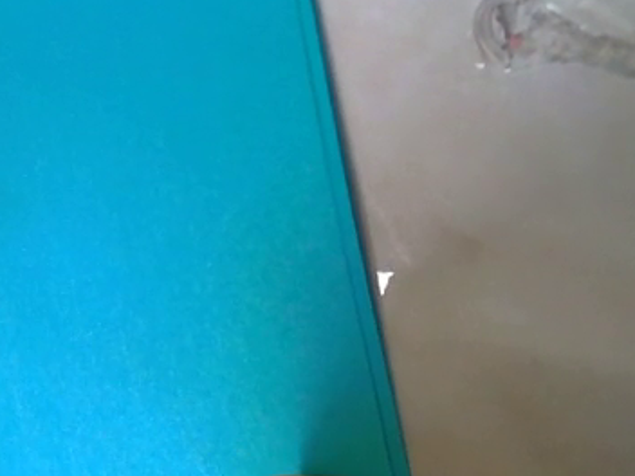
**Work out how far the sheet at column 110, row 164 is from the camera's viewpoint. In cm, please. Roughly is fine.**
9 cm

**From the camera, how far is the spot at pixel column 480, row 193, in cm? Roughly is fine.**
6 cm

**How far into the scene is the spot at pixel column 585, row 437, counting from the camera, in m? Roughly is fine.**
0.07 m

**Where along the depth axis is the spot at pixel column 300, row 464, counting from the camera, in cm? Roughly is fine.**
9 cm

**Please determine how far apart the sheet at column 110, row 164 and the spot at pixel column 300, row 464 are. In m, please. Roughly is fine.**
0.04 m

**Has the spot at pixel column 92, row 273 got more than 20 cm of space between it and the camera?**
no

